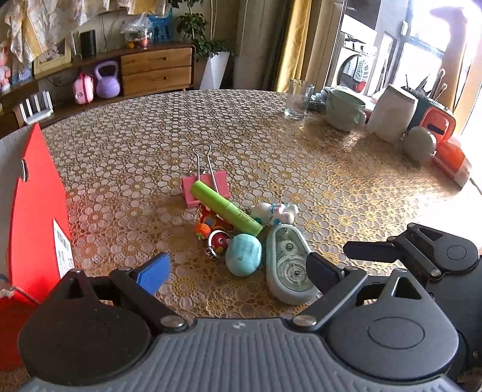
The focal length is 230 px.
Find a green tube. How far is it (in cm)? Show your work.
Location: (226, 208)
Edges: (191, 185), (258, 233)
Size in the image = sqrt((258 - 191)^2 + (233 - 185)^2) = 82 px
Actual size ≈ 7.9 cm
Distance from the camera = focal length * actual size / size in the image = 230 * 7.9 / 82 = 22.2 cm
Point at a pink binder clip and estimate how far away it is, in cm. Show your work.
Location: (221, 183)
Edges: (182, 180), (223, 170)
Size in the image = sqrt((223 - 182)^2 + (180 - 170)^2) = 42 px
Actual size ≈ 4.7 cm
Distance from the camera = focal length * actual size / size in the image = 230 * 4.7 / 42 = 25.7 cm
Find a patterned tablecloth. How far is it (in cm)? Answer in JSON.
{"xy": [331, 180], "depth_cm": 31.1}
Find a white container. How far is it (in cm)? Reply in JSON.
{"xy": [391, 113], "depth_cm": 40.1}
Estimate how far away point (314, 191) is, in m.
0.289
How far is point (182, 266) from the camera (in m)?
0.193
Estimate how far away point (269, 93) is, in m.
0.551
